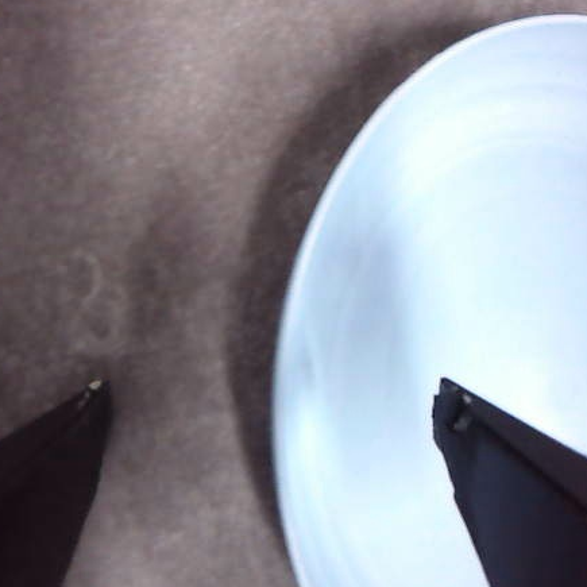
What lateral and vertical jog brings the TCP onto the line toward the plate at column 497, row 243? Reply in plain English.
Go 6.5 centimetres to the right and 1.9 centimetres up.

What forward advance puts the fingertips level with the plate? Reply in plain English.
I'd say 5.5 centimetres.

